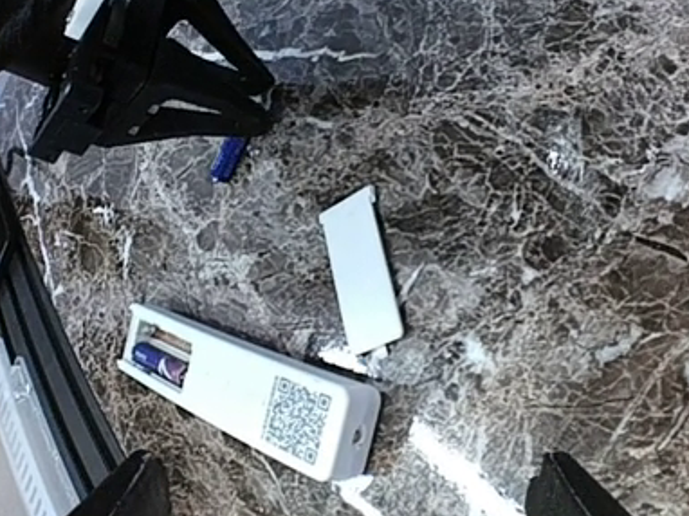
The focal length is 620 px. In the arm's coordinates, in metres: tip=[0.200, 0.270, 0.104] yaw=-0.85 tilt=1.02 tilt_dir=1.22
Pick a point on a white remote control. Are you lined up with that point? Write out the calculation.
White remote control: at (307, 415)
Where the gripper would land, going straight down: (555, 448)
Error right in the picture ≈ -0.079 m
Error up in the picture ≈ 0.013 m
Picture right, in the arm's axes = (cos(yaw), sin(yaw)) = (cos(-0.85), sin(-0.85)) = (0.660, -0.751)
Picture up, in the arm's axes = (-sin(yaw), cos(yaw)) = (0.751, 0.660)
Move = error right × picture right + error up × picture up = -0.079 × (0.660, -0.751) + 0.013 × (0.751, 0.660) = (-0.042, 0.068) m
Goal = tip + move = (0.200, 0.270) + (-0.042, 0.068) = (0.158, 0.338) m
Distance to move = √((-0.042)² + 0.068²) = 0.080 m
Lined up (within 0.02 m)? 0.080 ≥ 0.02, so no
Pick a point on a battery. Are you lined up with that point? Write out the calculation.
Battery: at (152, 359)
Where the gripper would land, going straight down: (555, 448)
Error right in the picture ≈ -0.180 m
Error up in the picture ≈ 0.037 m
Picture right, in the arm's axes = (cos(yaw), sin(yaw)) = (cos(-0.85), sin(-0.85)) = (0.660, -0.751)
Picture up, in the arm's axes = (-sin(yaw), cos(yaw)) = (0.751, 0.660)
Move = error right × picture right + error up × picture up = -0.180 × (0.660, -0.751) + 0.037 × (0.751, 0.660) = (-0.091, 0.160) m
Goal = tip + move = (0.200, 0.270) + (-0.091, 0.160) = (0.109, 0.430) m
Distance to move = √((-0.091)² + 0.160²) = 0.184 m
Lined up (within 0.02 m)? 0.184 ≥ 0.02, so no
